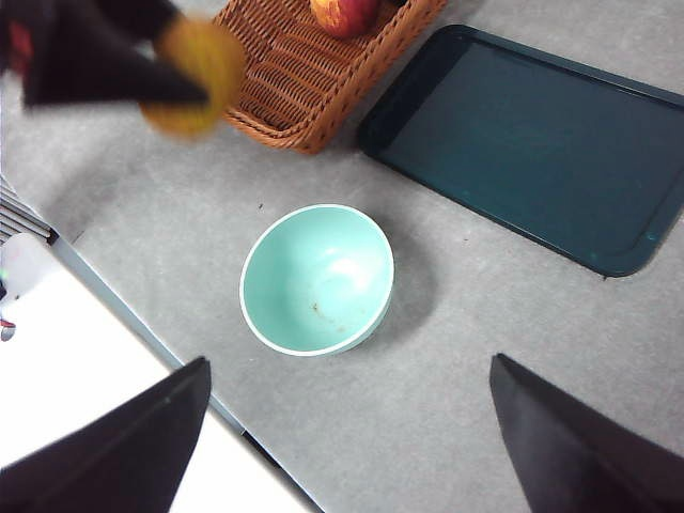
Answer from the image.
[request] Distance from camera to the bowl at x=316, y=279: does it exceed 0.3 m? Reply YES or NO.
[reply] YES
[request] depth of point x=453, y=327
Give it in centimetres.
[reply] 36.7 cm
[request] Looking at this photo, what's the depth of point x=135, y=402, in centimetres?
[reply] 9.7 cm
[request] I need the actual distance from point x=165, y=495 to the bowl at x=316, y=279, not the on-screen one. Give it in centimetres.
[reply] 31.2 cm
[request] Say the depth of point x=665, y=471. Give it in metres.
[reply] 0.071 m
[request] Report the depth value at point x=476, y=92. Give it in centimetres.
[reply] 44.4 cm
